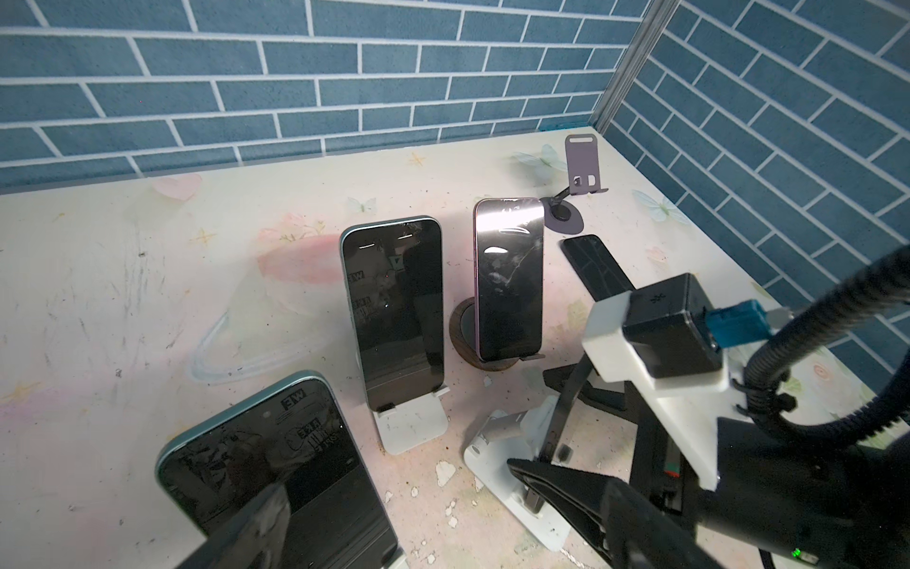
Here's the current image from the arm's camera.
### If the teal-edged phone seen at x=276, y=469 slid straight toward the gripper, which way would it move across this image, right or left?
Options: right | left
right

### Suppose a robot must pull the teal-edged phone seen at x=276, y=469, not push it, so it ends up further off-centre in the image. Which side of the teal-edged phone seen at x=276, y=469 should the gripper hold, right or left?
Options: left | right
left

